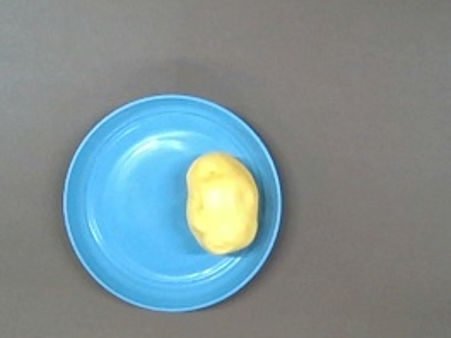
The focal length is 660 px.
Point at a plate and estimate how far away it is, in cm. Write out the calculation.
Pixel: (132, 239)
Endpoints: (64, 203), (281, 203)
Apparent span = 281 - 64 = 217 px
Actual span ≈ 20.0 cm
Distance = focal length * actual span / apparent span = 660 * 20.0 / 217 = 60.8 cm
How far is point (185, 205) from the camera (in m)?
0.62
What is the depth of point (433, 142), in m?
0.62
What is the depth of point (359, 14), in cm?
61.5
